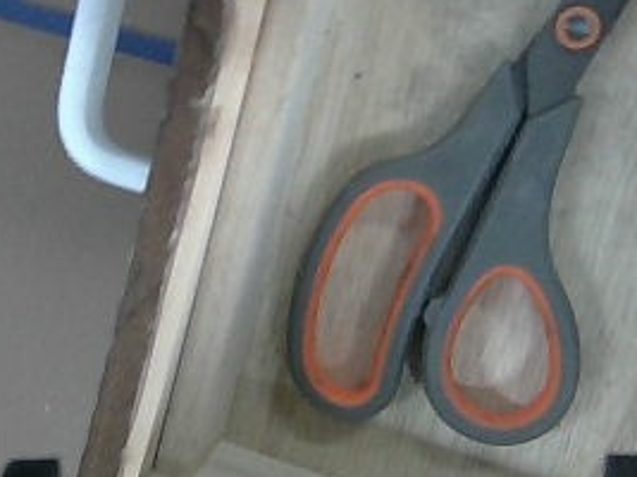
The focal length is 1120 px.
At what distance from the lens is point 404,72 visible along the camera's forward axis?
1.076 ft

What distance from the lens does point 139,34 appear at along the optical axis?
1.275 feet

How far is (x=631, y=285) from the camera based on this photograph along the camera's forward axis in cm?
33.4

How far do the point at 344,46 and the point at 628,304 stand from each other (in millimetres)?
113

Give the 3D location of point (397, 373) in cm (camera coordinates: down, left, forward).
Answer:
(4.0, -2.3, 33.3)

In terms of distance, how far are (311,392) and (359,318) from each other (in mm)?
28

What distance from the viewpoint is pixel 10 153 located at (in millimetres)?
399

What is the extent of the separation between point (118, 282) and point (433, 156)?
146 mm

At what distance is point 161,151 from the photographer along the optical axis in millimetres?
239

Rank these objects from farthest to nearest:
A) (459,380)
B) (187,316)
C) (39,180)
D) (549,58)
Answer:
(39,180), (459,380), (549,58), (187,316)

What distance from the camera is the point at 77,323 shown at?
411 mm

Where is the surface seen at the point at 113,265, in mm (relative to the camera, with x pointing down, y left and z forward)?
(10, 75, 407)

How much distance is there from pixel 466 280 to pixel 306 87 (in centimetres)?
7.2

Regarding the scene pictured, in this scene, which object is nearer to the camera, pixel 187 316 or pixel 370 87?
pixel 187 316

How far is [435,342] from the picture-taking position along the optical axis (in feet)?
1.068

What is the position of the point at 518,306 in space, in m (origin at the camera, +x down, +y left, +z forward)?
(0.020, -0.058, 0.326)

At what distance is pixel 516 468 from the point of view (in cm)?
34.4

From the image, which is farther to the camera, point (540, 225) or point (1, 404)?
point (1, 404)

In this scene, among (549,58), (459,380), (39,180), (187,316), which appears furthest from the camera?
(39,180)

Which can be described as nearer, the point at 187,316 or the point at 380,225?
the point at 187,316

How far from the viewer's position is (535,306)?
326 millimetres

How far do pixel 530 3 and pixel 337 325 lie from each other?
109 millimetres

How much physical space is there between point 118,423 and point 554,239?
14.7 cm
